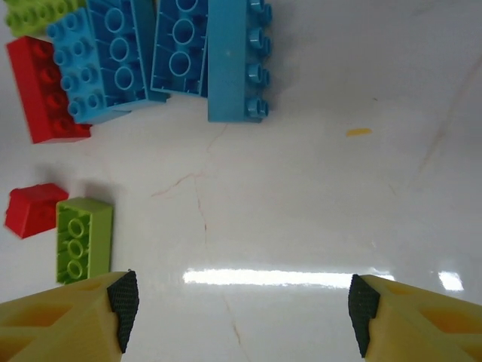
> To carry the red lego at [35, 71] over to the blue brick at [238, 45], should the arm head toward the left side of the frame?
no
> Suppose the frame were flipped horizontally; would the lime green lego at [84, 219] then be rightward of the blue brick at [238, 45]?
yes
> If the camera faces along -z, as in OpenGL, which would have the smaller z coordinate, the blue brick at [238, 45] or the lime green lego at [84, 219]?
the lime green lego
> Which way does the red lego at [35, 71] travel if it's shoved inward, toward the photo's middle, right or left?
right
